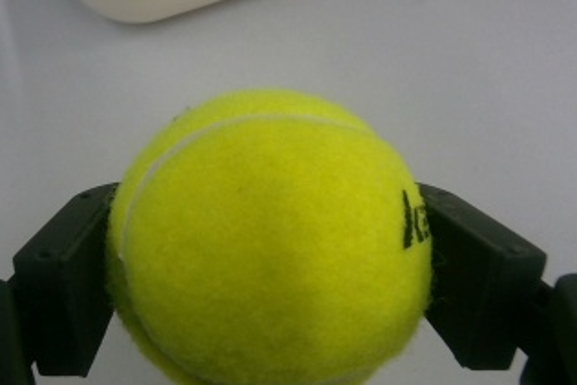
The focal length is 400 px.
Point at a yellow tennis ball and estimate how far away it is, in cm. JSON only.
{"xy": [267, 250], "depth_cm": 7.3}
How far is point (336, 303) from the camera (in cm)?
7.3
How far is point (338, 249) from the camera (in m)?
0.07
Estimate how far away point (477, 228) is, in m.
0.08
